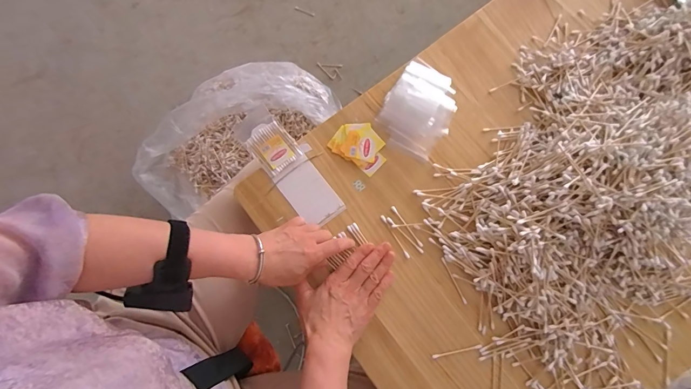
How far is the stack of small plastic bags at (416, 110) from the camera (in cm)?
52.7
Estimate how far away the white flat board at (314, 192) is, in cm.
51.4
